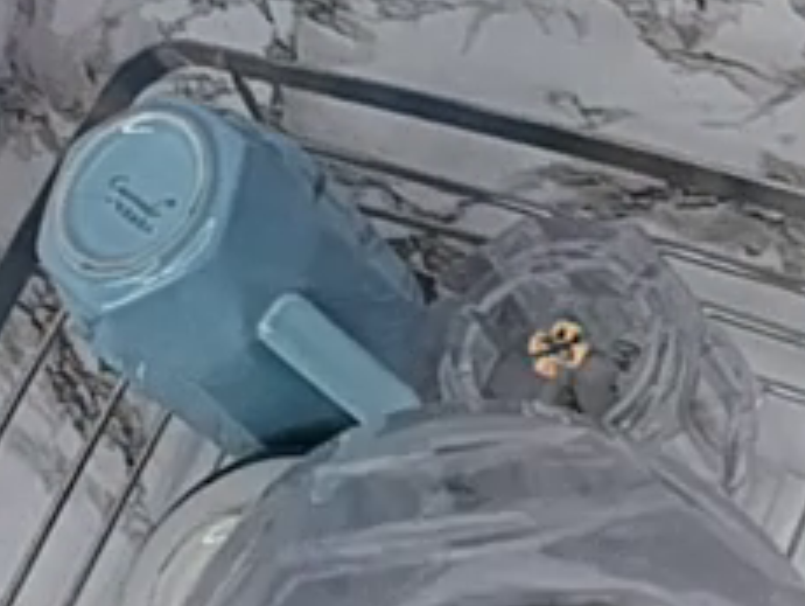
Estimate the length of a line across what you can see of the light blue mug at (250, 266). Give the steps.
True size ~ 7.2 cm
Edges: (127, 372), (338, 193)
Apparent size = sqrt((338 - 127)**2 + (372 - 193)**2) = 277 px
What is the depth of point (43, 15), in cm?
55.8
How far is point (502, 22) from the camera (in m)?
0.461
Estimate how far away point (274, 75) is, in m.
0.485
